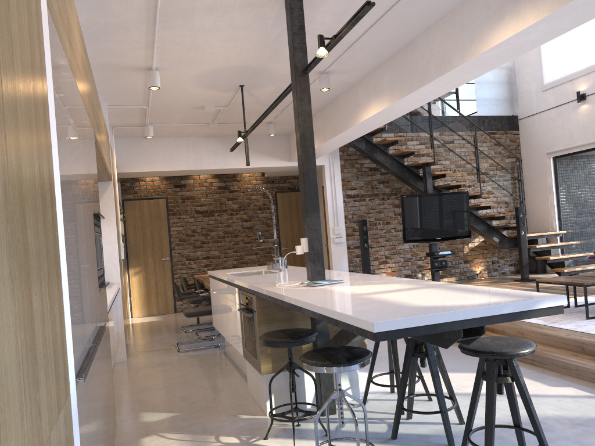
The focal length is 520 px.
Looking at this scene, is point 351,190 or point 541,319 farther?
point 351,190

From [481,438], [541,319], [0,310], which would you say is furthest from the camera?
[541,319]

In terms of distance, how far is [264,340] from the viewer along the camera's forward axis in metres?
3.03

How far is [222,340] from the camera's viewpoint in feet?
19.8

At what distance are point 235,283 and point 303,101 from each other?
1.57m

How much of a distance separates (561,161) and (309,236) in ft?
23.3

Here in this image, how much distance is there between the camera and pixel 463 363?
447 cm

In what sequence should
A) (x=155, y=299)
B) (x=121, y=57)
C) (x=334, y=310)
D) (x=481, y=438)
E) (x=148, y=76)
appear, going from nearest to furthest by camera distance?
(x=334, y=310) < (x=481, y=438) < (x=121, y=57) < (x=148, y=76) < (x=155, y=299)

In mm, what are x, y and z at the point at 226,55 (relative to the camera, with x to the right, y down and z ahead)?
(-631, -1555, 4564)

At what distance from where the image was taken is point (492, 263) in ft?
30.8

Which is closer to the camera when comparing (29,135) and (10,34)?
(10,34)

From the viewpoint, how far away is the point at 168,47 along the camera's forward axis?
4.29 metres

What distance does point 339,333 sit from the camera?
120 inches

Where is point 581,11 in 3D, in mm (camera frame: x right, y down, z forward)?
(1701, -1313, 3088)

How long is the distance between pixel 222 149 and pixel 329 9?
445 centimetres

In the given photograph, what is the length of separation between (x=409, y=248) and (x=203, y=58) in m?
5.44

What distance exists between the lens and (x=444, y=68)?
413 cm

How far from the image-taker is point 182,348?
20.2ft

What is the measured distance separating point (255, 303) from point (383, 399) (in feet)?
3.82

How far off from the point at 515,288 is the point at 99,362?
6.61 metres

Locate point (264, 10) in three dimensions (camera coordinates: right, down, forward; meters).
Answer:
(-0.24, -1.60, 3.72)

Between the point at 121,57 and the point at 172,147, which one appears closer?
the point at 121,57

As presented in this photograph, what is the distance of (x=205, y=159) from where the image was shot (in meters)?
7.92
